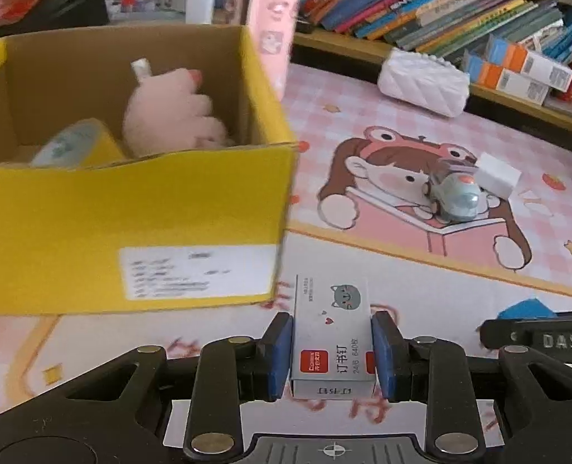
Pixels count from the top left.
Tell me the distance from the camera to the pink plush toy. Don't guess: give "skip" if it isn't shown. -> approx. 315 mm
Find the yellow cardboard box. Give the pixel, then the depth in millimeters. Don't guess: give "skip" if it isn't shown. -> [100, 220], 194 mm
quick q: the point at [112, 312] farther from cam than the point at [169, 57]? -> no
